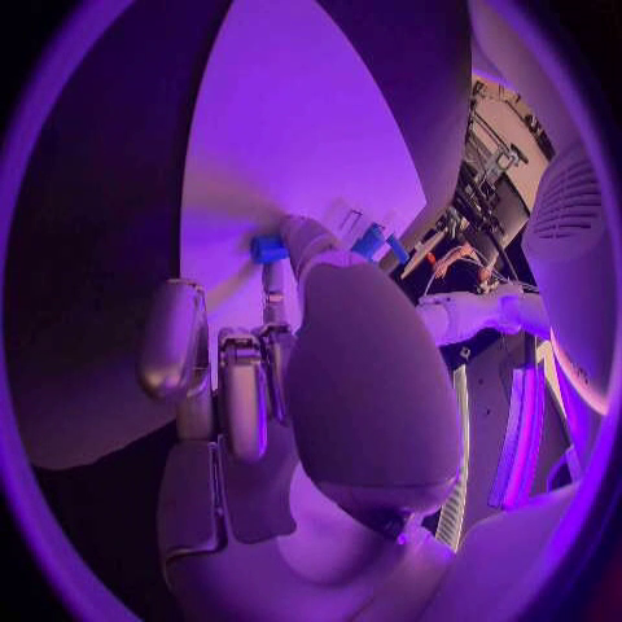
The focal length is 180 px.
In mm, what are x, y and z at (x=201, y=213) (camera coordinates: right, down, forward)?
(-51, -37, 70)

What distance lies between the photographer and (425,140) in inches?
4.96

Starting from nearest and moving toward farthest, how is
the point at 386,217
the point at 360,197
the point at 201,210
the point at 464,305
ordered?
the point at 201,210 < the point at 360,197 < the point at 386,217 < the point at 464,305

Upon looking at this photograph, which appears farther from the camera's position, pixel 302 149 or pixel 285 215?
pixel 285 215

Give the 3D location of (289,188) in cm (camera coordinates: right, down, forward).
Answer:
(-1.0, -5.8, 9.4)

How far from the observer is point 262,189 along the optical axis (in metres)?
0.08

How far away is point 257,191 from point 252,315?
0.11 m

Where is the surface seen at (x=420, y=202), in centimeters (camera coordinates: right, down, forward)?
(20.8, -15.8, 25.7)

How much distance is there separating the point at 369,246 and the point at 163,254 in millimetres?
165

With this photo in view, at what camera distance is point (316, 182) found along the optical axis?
10.2 cm

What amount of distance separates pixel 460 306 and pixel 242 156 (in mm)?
559

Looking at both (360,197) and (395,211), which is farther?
(395,211)

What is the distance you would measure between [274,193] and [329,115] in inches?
1.84

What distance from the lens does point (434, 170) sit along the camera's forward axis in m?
0.19

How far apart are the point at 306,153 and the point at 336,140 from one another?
2.1cm

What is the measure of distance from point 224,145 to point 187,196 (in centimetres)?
2.4

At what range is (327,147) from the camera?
3.35 inches

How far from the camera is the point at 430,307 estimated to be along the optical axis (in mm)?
408

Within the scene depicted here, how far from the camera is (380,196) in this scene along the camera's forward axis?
0.16 meters

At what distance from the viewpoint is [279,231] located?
0.376 ft

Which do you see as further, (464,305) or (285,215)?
(464,305)

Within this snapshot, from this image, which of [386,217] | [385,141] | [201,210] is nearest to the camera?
[201,210]

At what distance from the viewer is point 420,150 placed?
135 mm
